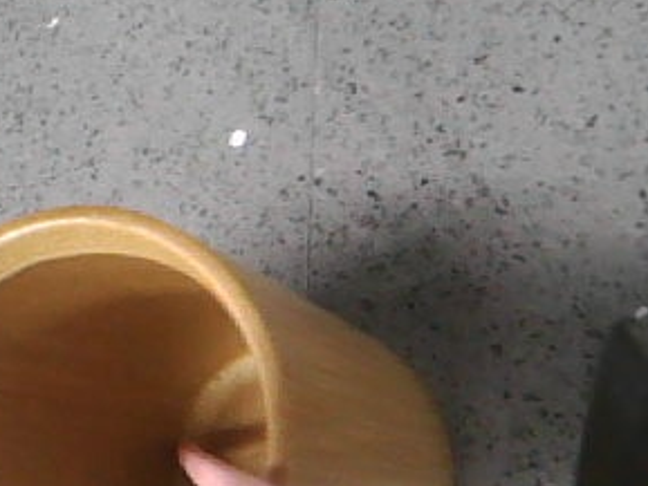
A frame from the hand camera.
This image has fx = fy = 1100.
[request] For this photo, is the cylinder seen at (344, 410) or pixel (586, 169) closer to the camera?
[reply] cylinder seen at (344, 410)
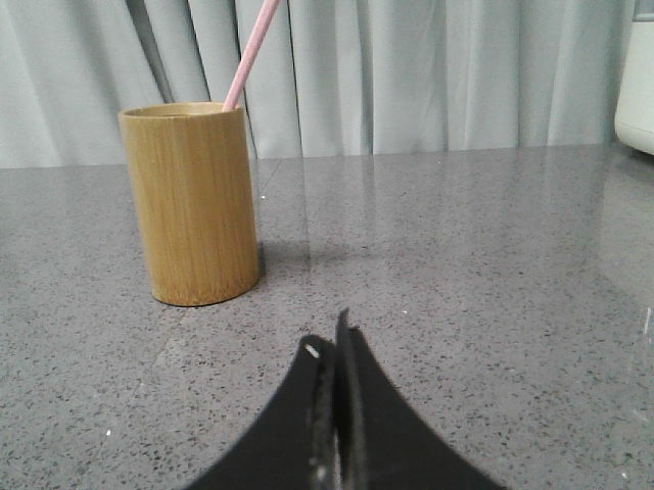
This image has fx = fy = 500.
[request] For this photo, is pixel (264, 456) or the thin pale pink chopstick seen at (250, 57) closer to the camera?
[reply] pixel (264, 456)
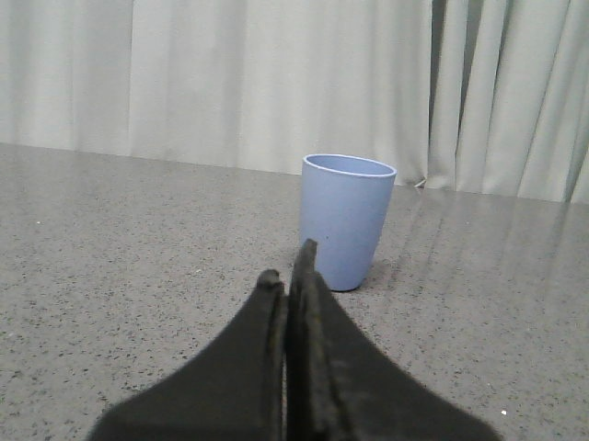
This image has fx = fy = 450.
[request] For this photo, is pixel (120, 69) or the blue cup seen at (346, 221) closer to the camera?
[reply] blue cup seen at (346, 221)
